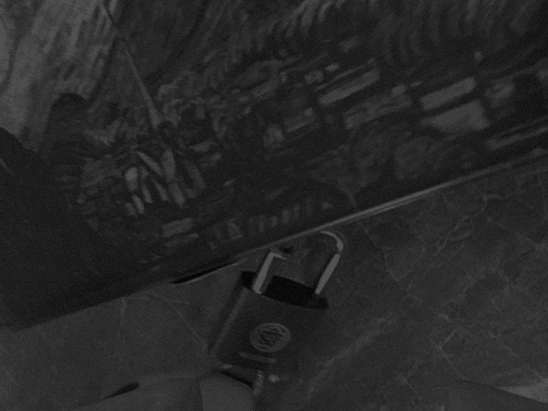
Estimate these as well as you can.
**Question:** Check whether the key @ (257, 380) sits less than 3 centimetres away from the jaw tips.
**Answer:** No

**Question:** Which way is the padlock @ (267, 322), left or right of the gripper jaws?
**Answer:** Left

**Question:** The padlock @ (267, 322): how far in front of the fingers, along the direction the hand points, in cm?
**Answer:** 3.1 centimetres

